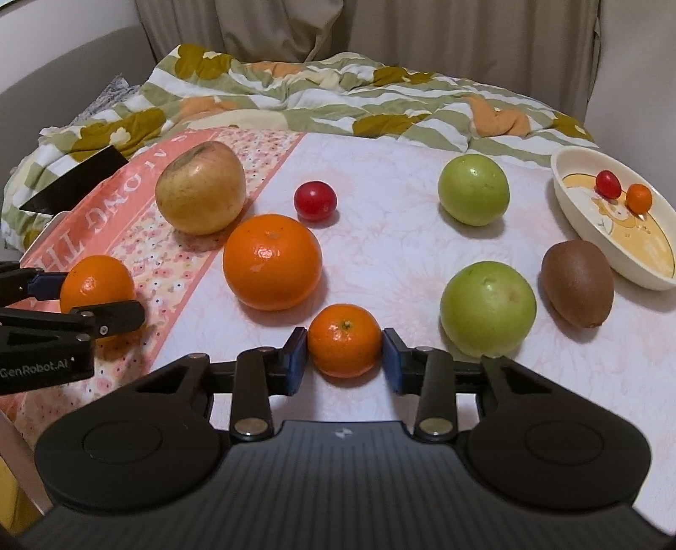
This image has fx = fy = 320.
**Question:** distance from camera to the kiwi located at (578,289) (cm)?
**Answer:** 15.2 centimeters, roughly.

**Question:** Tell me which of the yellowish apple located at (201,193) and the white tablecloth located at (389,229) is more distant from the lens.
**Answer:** The white tablecloth is the more distant one.

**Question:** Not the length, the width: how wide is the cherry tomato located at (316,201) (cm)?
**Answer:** I'd put it at 3.1 centimeters.

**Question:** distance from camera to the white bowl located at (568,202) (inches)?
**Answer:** Roughly 8.2 inches from the viewpoint.

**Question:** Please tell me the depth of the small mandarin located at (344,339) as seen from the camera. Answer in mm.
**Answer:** Somewhere near 127 millimeters.

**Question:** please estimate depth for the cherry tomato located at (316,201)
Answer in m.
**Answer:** Approximately 0.223 meters.

